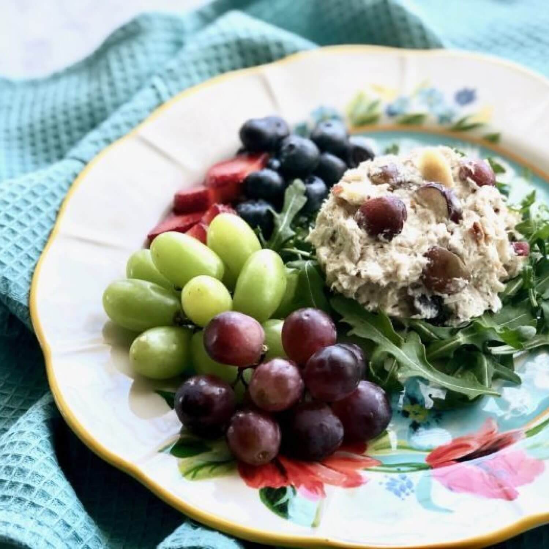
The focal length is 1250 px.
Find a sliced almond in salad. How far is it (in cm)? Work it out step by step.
Position in the image: (435, 167)
Opposite edges: (421, 152), (452, 186)
Size in the image = √((452 − 421)² + (186 − 152)²) = 46 px
Physical size ≈ 1.6 cm
Depth = focal length × physical size / size in the image = 1250 × 1.6 / 46 = 43.5 cm
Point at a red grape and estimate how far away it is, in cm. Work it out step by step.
Position in the image: (205, 404)
Opposite edges: (187, 379), (222, 432)
Size in the image = √((222 − 187)² + (432 − 379)²) = 64 px
Physical size ≈ 1.9 cm
Depth = focal length × physical size / size in the image = 1250 × 1.9 / 64 = 37.1 cm
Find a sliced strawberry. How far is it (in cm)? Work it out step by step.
Position in the image: (232, 175)
Opposite edges: (211, 190), (265, 152)
Size in the image = √((265 − 211)² + (190 − 152)²) = 66 px
Physical size ≈ 2.5 cm
Depth = focal length × physical size / size in the image = 1250 × 2.5 / 66 = 47.3 cm
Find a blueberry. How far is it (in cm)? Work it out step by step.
Position in the image: (263, 133)
Opposite edges: (240, 139), (287, 127)
Size in the image = √((287 − 240)² + (139 − 127)²) = 49 px
Physical size ≈ 1.9 cm
Depth = focal length × physical size / size in the image = 1250 × 1.9 / 49 = 48.5 cm
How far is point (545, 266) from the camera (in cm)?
42.8
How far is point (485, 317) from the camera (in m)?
0.41
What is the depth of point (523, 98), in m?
0.50
